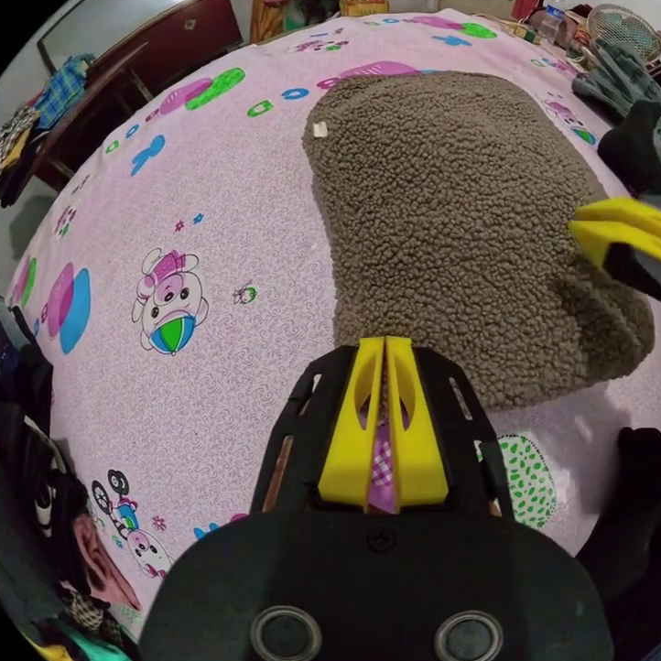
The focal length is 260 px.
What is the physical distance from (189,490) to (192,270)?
0.225 meters

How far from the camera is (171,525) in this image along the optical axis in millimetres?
211

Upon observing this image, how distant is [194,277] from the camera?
25.2 centimetres

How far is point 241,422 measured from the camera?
21.6 cm

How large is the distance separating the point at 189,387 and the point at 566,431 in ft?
1.194

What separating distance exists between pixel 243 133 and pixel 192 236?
167 mm

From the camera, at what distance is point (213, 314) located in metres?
0.239

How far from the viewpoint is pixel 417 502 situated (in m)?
0.056

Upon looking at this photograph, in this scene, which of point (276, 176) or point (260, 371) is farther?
point (276, 176)

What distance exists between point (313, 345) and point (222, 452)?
0.437 feet

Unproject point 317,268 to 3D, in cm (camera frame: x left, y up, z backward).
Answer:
(1.3, 5.5, -22.9)

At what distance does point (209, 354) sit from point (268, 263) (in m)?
0.102

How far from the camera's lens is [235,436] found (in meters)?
0.215

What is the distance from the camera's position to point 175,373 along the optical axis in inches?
9.37

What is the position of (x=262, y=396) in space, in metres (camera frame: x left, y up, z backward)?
(0.060, -0.056, -0.216)

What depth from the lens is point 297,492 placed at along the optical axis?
0.061 meters

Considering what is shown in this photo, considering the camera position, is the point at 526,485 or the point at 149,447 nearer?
the point at 526,485

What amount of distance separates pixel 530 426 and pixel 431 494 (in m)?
0.188

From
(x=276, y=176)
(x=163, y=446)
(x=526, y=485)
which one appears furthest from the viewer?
(x=276, y=176)

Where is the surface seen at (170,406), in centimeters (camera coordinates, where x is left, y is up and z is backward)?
(16.6, -7.4, -23.2)

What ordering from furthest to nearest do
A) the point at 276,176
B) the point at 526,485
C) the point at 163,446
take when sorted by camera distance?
the point at 276,176, the point at 163,446, the point at 526,485

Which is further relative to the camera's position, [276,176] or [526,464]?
[276,176]

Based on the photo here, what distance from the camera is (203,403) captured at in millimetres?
227
